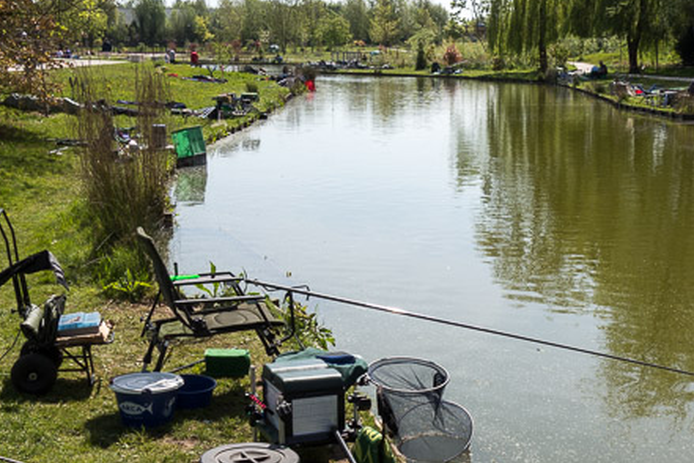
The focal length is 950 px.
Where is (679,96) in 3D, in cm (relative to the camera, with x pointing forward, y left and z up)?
(3314, -1184, 482)

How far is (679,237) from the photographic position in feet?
48.4

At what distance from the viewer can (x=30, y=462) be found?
6301 mm

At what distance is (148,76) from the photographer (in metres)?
14.9

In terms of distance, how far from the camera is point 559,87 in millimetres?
53266

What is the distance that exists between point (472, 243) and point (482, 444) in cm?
756

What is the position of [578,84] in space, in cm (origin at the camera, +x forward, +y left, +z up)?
(5155, -1269, 808)

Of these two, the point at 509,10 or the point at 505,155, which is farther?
the point at 509,10

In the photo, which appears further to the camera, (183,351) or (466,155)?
(466,155)

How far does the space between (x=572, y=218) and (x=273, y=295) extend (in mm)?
7028

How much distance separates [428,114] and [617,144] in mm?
12758

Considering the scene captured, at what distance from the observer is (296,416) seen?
612cm

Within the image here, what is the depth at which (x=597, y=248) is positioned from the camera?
14102 millimetres

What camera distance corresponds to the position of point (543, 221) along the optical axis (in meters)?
16.3

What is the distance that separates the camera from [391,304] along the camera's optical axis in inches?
435

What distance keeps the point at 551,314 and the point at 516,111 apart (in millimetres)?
28757

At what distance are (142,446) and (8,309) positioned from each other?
144 inches

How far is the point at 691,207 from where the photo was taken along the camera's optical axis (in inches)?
677

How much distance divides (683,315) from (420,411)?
15.7 feet

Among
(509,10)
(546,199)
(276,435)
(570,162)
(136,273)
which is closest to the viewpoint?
(276,435)

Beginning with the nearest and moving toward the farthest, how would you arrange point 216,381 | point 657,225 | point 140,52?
point 216,381
point 657,225
point 140,52

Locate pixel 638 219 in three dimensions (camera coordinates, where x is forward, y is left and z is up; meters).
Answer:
(16.20, -5.08, 0.21)

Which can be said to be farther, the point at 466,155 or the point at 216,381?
the point at 466,155
